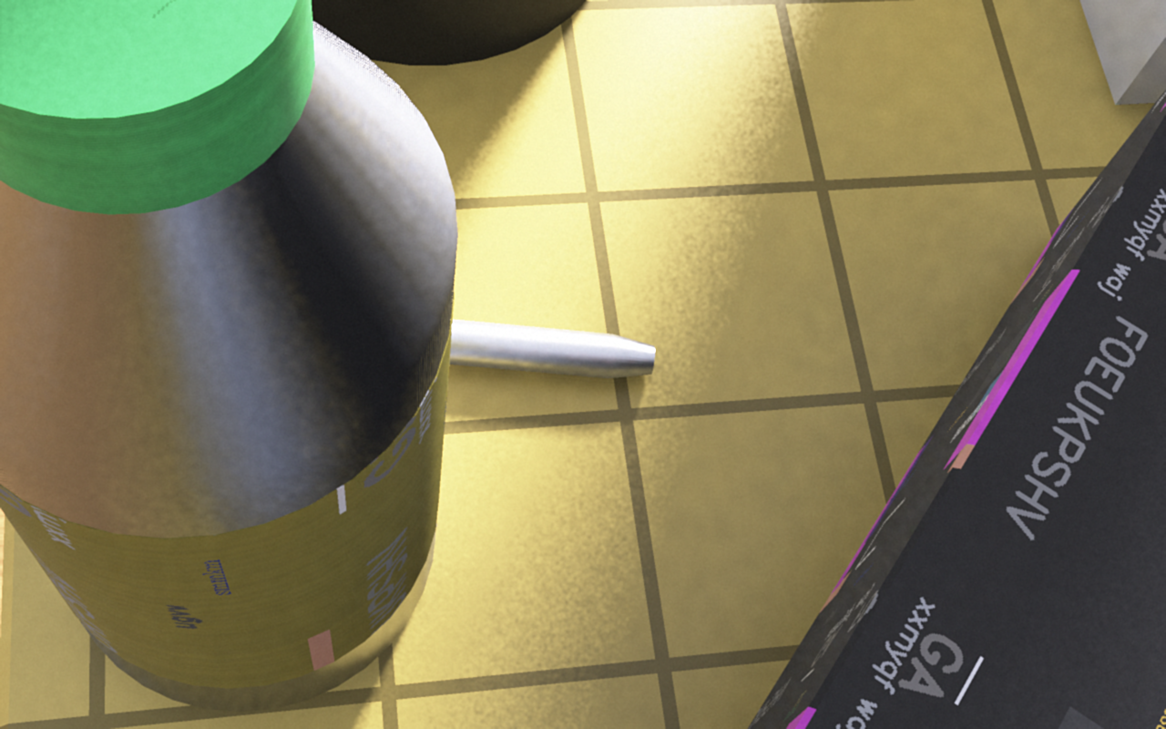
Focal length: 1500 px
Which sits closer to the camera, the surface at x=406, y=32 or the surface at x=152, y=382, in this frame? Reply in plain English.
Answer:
I'd say the surface at x=152, y=382.
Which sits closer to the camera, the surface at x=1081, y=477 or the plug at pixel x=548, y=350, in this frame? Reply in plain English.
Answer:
I'd say the surface at x=1081, y=477.
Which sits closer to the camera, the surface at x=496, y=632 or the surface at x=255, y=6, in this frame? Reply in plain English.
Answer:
I'd say the surface at x=255, y=6.
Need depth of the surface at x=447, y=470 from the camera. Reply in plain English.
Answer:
About 9.3 inches.
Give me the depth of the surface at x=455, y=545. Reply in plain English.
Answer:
The depth is 9.1 inches.
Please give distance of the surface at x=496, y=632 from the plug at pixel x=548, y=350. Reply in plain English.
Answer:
Approximately 1.8 inches.
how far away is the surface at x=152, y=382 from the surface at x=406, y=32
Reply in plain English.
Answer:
Just about 5.7 inches.
